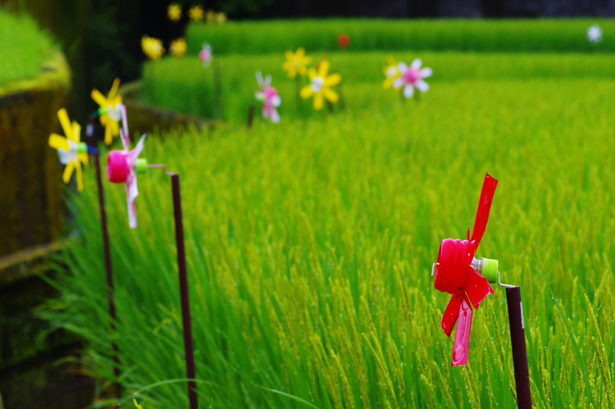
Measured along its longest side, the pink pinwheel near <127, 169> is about 0.28 meters.
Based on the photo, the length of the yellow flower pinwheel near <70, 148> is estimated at 0.23 meters.
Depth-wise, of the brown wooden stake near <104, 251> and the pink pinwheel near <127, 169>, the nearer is the pink pinwheel.
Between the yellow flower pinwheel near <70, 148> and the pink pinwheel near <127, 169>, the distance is 0.43 meters.
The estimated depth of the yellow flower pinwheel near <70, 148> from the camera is 2.52 meters.
